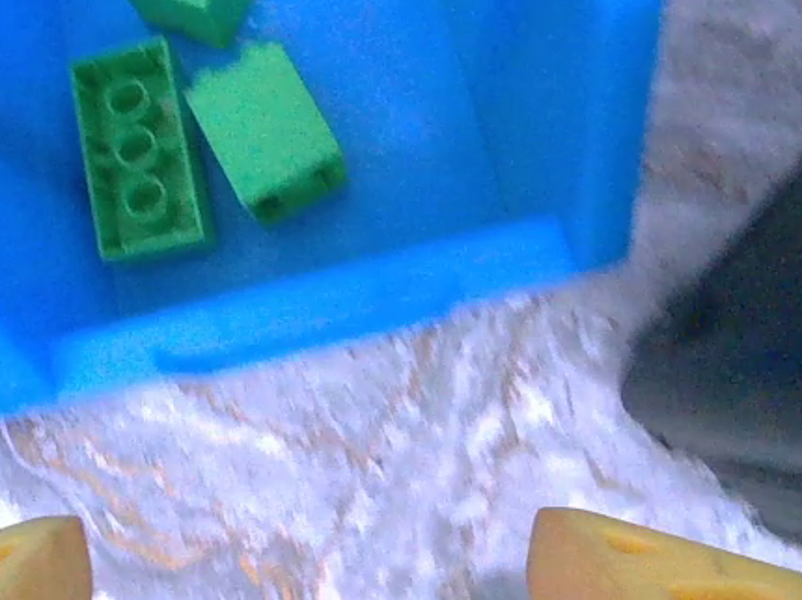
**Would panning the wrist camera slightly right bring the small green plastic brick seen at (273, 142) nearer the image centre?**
no

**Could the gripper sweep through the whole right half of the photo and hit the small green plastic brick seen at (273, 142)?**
no

